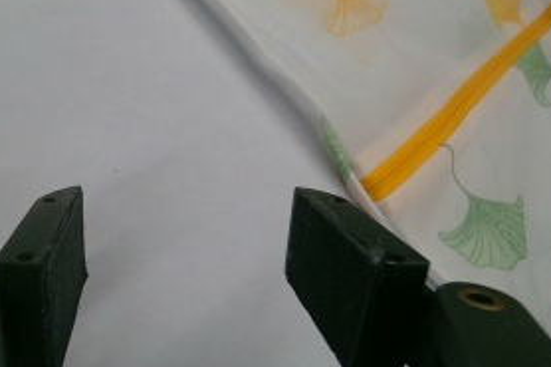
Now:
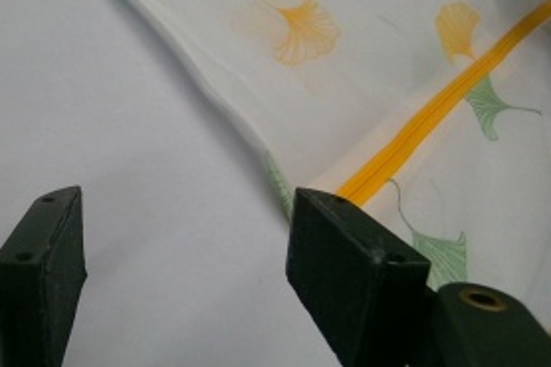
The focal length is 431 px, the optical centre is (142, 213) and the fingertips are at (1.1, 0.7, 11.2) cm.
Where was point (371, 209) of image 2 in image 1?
[423, 175]
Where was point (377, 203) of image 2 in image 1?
[431, 167]
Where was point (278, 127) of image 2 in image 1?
[331, 95]
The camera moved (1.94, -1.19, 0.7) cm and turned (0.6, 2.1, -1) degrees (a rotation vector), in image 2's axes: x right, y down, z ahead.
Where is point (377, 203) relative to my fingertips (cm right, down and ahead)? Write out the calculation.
In image 1: (431, 167)
Lens distortion: small
With the camera's turn undone = (431, 167) rotated by (-0.6, -2.1, 1) degrees = (409, 177)
Parallax in x = 409 − 377 = 32 px
Pixels from centre = 409 − 142 = 267 px
Depth = (focal length × move right − pixels from centre × move ahead) ÷ parallax = (431 × 1.94 − 267 × 0.7) ÷ 32 = (836.14 − 186.9) ÷ 32 = 649.24 ÷ 32 = 20.3 cm
Right of the camera = (x − centre x) × depth ÷ focal length = (377 − 142) × 20.3 ÷ 431 = 11.1 cm
Down from the camera = (y − centre y) × depth ÷ focal length = (203 − 213) × 20.3 ÷ 431 = -0.5 cm
Offset = (right, down, depth) − fingertips = (11.1, -0.5, 20.3) − (1.1, 0.7, 11.2) = (10.0, -1.2, 9.1) cm
Would the fingertips close on that exact spot? no
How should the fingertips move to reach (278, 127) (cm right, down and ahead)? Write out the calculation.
In image 1: (331, 95)
Lens distortion: small
With the camera's turn undone = (331, 95) rotated by (-0.6, -2.1, 1) degrees = (314, 105)
Parallax in x = 314 − 278 = 36 px
Pixels from centre = 314 − 142 = 172 px
Depth = (focal length × move right − pixels from centre × move ahead) ÷ parallax = (431 × 1.94 − 172 × 0.7) ÷ 36 = (836.14 − 120.4) ÷ 36 = 715.74 ÷ 36 = 19.9 cm
Right of the camera = (x − centre x) × depth ÷ focal length = (278 − 142) × 19.9 ÷ 431 = 6.3 cm
Down from the camera = (y − centre y) × depth ÷ focal length = (127 − 213) × 19.9 ÷ 431 = -4.0 cm
Offset = (right, down, depth) − fingertips = (6.3, -4.0, 19.9) − (1.1, 0.7, 11.2) = (5.2, -4.7, 8.7) cm
Would the fingertips close on that exact spot? no
